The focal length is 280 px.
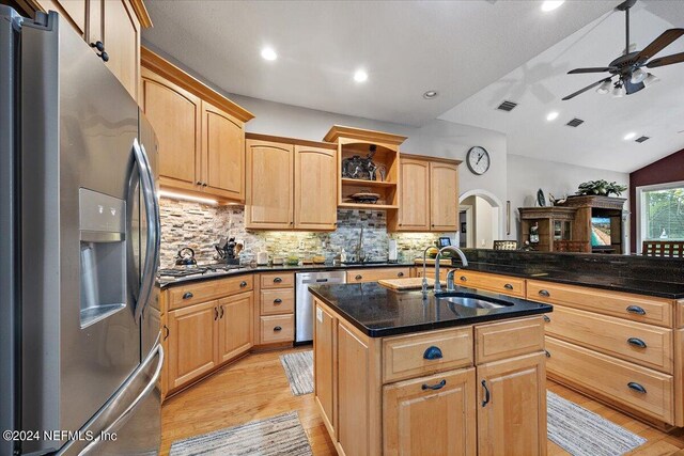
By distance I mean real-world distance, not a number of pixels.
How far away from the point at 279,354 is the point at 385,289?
6.03 ft

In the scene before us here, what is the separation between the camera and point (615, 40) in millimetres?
3697

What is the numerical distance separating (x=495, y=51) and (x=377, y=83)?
124cm

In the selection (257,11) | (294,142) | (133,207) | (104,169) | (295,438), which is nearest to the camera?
(104,169)

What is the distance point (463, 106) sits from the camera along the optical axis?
183 inches

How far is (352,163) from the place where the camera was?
13.5ft

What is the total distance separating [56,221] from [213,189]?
2.32 meters

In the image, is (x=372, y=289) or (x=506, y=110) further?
(x=506, y=110)

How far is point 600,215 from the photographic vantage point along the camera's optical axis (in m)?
7.15

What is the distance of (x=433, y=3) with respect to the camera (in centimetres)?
219

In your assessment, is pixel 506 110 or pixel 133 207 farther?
pixel 506 110

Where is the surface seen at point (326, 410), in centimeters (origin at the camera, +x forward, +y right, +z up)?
(165, -9, -108)

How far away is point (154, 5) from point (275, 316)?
9.76 ft

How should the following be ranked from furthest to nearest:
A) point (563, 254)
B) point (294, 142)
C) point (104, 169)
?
point (294, 142) > point (563, 254) > point (104, 169)

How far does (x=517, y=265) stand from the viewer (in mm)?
3289

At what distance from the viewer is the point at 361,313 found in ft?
4.28

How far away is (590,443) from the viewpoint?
169 cm

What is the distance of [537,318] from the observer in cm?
137

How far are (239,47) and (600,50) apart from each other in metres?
4.76

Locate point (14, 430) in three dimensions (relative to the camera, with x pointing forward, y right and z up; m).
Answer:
(0.58, -0.68, -0.42)

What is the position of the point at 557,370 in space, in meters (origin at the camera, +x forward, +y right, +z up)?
(2.31, 1.79, -1.18)

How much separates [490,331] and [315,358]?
3.69 feet

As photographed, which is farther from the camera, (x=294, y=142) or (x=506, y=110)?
(x=506, y=110)
